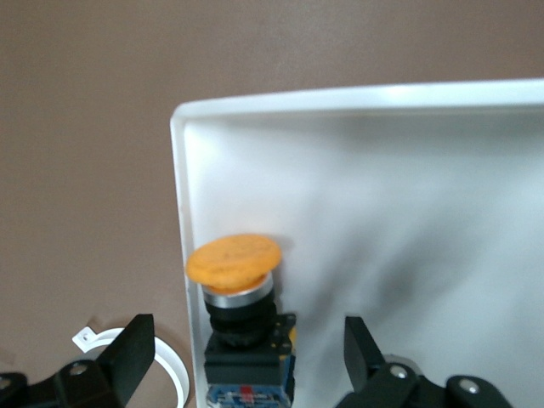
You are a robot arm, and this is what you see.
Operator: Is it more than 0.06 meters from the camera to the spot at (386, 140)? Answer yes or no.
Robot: yes
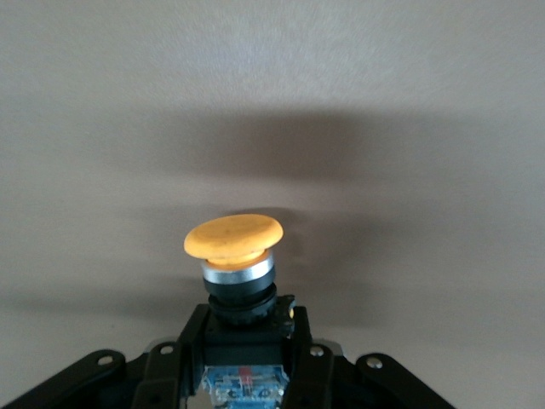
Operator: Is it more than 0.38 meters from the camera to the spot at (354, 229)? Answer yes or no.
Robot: no
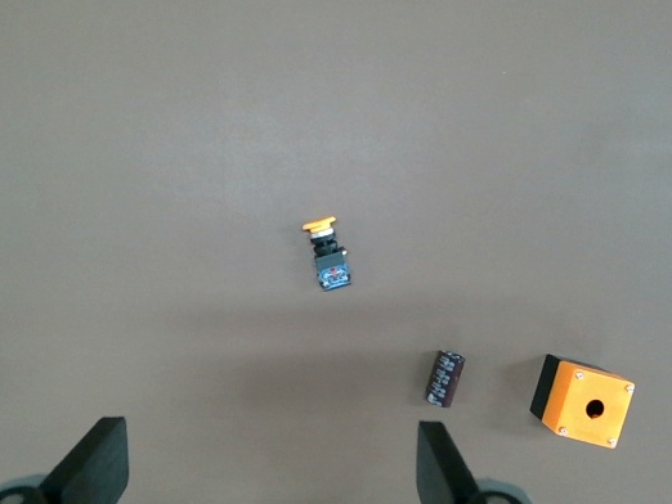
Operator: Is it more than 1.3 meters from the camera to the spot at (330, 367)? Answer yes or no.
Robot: no
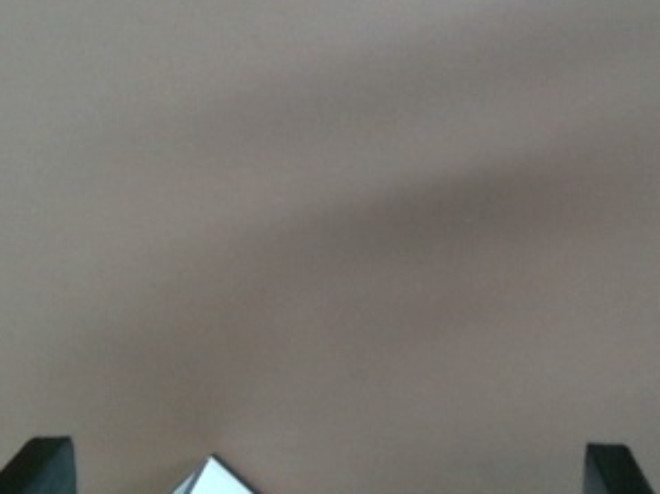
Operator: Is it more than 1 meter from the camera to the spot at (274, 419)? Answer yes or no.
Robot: no
